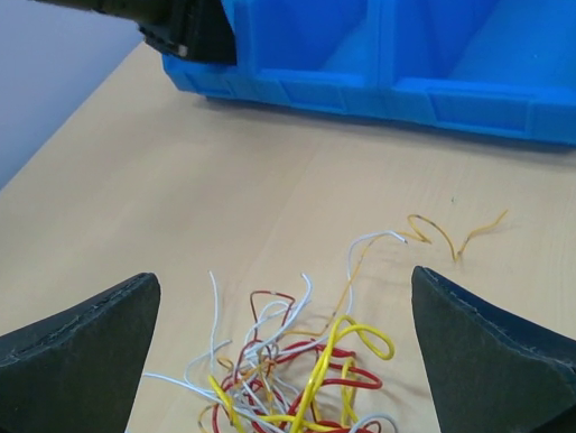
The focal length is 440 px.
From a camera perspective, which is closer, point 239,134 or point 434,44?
point 434,44

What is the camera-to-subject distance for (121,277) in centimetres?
41.7

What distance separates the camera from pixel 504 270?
0.27 meters

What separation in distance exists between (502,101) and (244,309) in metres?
0.23

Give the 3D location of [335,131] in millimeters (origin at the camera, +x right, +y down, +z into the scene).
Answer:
(45, -80, 420)

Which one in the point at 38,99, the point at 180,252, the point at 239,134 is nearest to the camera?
the point at 180,252

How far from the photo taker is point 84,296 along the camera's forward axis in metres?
0.42

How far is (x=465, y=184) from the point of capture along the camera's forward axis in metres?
0.32

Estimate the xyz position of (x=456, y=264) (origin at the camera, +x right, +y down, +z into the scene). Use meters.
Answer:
(0.110, 0.031, 0.284)

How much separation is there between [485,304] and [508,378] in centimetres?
3.0

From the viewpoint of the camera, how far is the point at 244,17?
412mm

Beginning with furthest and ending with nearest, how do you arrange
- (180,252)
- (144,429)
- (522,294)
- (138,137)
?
(138,137) → (180,252) → (144,429) → (522,294)

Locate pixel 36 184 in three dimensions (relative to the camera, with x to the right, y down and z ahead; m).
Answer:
(-0.350, -0.044, 0.621)

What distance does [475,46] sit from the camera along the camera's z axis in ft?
1.32

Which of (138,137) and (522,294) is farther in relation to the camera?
(138,137)

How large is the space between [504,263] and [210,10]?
1.038ft

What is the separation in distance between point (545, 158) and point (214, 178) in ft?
0.97

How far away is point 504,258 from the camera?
0.27 metres

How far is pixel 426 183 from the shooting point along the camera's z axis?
1.104 feet

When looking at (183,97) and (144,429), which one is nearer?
(144,429)

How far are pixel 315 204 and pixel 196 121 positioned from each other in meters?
0.24

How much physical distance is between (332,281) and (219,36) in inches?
9.86

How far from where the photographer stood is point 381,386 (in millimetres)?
247
